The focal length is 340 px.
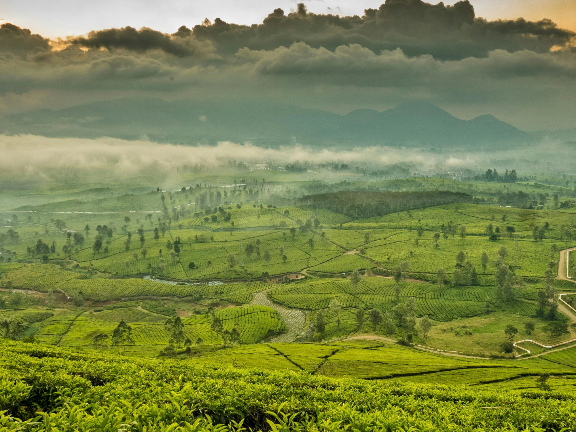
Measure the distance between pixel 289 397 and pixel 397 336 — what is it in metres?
68.6

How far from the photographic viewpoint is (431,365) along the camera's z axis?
1556 inches

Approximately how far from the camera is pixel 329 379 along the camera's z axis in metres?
16.6

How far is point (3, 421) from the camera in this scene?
19.8ft

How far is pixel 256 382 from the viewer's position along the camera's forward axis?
1484 cm

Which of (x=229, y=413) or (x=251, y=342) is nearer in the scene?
(x=229, y=413)

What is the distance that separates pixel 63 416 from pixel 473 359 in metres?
63.2

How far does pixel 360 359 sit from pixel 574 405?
26979mm

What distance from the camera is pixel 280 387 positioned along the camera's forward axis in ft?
40.6

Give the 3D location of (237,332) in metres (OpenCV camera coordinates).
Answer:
(-10.12, 23.68, 68.39)

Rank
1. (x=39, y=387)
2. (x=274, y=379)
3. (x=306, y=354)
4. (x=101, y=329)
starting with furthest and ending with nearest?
(x=101, y=329), (x=306, y=354), (x=274, y=379), (x=39, y=387)

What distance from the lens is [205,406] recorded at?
926 centimetres

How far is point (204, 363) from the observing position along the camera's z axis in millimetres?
25518

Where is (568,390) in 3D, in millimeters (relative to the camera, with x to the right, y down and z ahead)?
(22499, 14102, 27480)

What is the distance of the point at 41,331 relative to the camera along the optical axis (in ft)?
253

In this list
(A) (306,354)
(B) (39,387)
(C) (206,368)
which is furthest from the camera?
(A) (306,354)

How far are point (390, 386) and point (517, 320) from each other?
3095 inches

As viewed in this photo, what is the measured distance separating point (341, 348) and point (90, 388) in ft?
157

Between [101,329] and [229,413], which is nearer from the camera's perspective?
[229,413]

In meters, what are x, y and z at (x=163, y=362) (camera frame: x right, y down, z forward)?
(-7.91, 9.44, 21.74)

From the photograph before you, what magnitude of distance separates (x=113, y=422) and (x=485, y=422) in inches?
433

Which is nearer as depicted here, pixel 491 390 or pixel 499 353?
pixel 491 390

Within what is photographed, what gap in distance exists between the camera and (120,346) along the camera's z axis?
66718 mm
